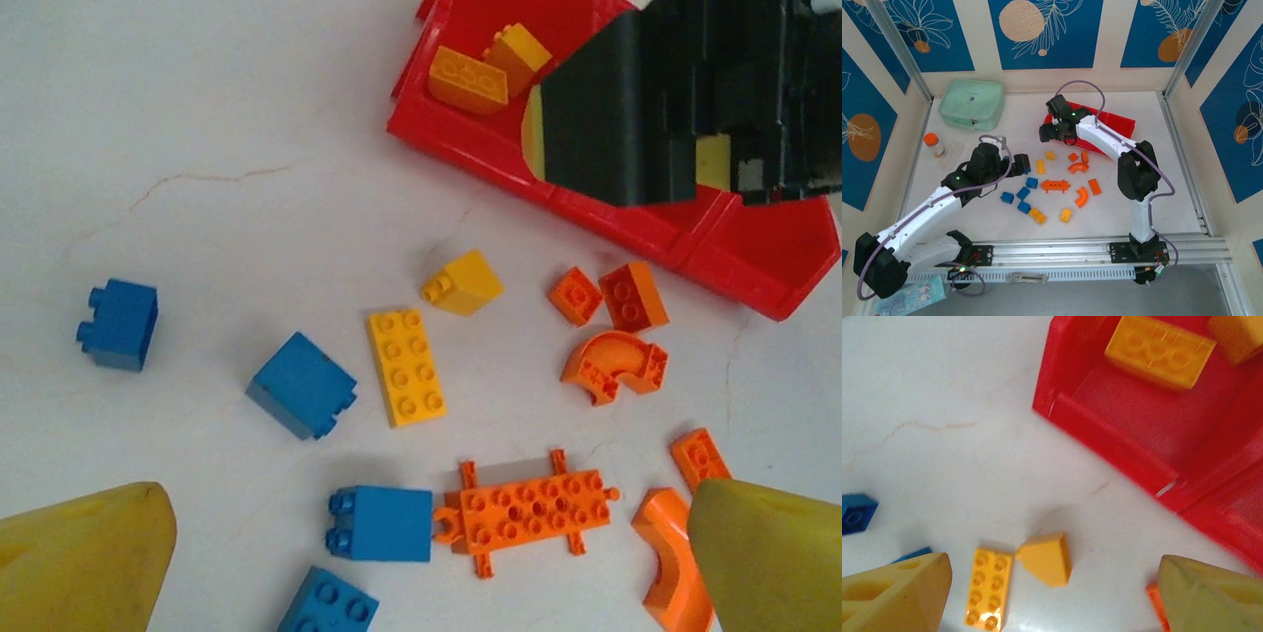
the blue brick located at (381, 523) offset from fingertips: left by 2.0 centimeters / down by 11.2 centimeters / forward by 9.9 centimeters
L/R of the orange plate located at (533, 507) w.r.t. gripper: right
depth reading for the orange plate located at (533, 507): 28.3 centimeters
